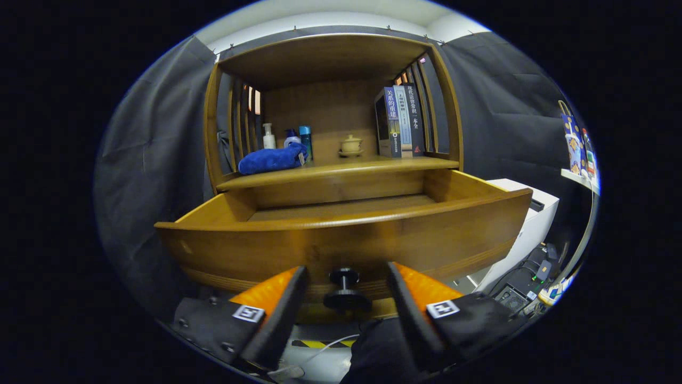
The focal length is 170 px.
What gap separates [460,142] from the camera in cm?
31.8

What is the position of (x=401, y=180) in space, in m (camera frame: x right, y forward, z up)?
(0.161, 0.486, 0.061)

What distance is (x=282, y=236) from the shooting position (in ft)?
0.494

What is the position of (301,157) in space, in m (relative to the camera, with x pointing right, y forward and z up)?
(-0.143, 0.538, 0.156)

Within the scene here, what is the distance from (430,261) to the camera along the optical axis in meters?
0.168

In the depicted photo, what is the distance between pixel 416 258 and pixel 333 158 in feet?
1.701

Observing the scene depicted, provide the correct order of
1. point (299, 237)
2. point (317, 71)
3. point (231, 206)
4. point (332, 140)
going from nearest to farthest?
point (299, 237)
point (231, 206)
point (317, 71)
point (332, 140)

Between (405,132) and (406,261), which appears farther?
(405,132)

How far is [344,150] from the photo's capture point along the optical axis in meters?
0.618

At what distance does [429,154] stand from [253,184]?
1.619 ft

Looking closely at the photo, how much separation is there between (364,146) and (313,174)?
0.423 meters

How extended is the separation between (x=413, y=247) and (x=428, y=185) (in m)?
0.359

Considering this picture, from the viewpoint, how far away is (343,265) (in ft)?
0.536

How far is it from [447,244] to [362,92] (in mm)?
730

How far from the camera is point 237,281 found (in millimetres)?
175

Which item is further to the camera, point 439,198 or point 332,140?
point 332,140

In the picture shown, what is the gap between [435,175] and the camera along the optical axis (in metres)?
0.416

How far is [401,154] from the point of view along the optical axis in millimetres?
506

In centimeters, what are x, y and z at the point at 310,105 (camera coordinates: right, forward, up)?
(-15.0, 62.6, 45.2)

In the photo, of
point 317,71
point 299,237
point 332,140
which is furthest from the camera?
point 332,140

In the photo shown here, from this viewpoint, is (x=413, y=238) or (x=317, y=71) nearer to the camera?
(x=413, y=238)

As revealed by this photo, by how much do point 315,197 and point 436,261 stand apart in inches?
15.30

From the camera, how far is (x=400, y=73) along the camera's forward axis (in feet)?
1.570
